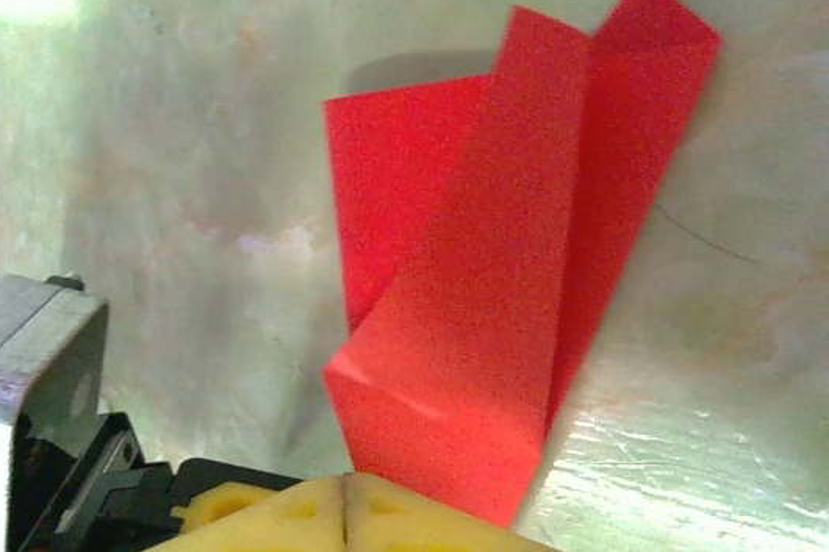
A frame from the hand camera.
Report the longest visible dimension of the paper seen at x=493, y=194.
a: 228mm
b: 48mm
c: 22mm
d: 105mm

d

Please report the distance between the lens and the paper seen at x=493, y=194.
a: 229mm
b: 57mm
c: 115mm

c

